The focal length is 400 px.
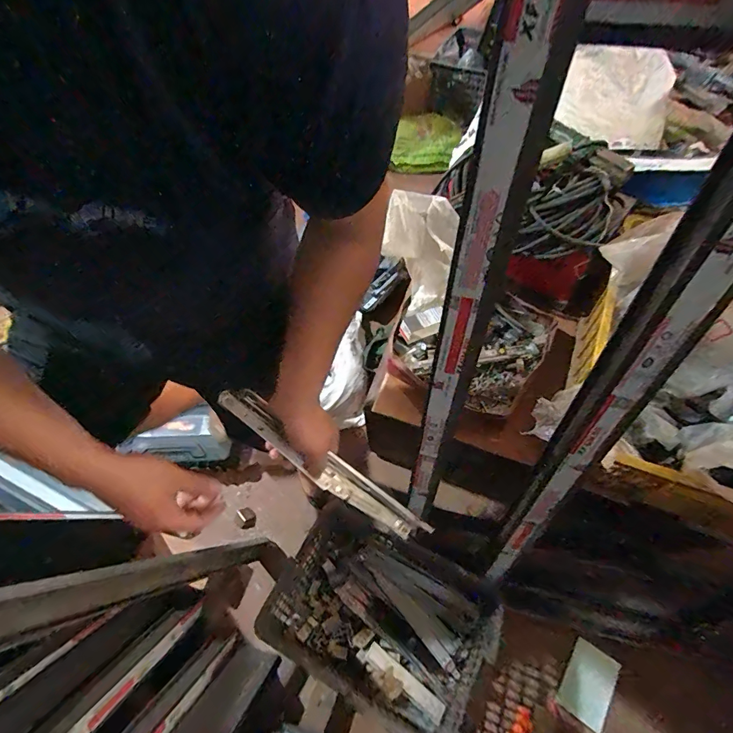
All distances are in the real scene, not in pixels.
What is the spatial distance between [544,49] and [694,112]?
5.075 feet

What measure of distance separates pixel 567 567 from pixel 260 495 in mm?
882

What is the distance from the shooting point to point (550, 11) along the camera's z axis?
0.845 feet

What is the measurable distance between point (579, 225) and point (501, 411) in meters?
0.417

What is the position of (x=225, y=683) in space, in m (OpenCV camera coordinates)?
(-0.343, 0.773, 0.982)

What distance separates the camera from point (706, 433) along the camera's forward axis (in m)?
0.703

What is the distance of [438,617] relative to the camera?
96.9 centimetres

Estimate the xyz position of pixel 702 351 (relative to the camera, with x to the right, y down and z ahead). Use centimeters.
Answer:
(61.5, -2.8, 73.6)

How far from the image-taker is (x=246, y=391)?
0.564 m

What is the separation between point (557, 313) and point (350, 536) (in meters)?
0.797

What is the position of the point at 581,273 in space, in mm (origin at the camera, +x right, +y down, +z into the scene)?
(479, -207, 895)

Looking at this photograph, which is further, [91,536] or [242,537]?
[242,537]

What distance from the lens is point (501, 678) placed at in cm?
102.2

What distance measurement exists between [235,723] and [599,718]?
847 millimetres

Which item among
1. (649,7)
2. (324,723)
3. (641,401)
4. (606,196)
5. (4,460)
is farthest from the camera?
(4,460)

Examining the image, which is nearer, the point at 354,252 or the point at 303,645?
the point at 354,252

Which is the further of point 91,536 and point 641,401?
point 91,536

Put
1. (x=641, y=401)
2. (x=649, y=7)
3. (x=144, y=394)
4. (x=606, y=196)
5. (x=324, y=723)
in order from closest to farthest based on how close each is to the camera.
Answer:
1. (x=649, y=7)
2. (x=641, y=401)
3. (x=144, y=394)
4. (x=606, y=196)
5. (x=324, y=723)

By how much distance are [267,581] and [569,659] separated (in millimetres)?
818

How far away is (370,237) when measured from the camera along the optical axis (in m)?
0.433

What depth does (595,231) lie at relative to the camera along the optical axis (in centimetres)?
82.0

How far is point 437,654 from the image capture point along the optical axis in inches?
36.78

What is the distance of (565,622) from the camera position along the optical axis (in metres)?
1.061
